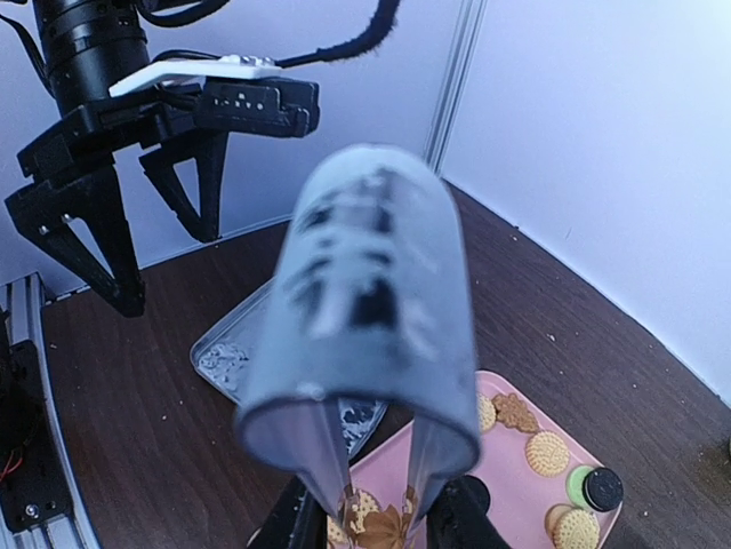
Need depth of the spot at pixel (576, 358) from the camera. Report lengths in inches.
17.2
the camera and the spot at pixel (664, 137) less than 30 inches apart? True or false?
true
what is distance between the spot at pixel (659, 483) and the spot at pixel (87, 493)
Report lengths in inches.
22.5
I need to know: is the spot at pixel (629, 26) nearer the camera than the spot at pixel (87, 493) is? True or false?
false
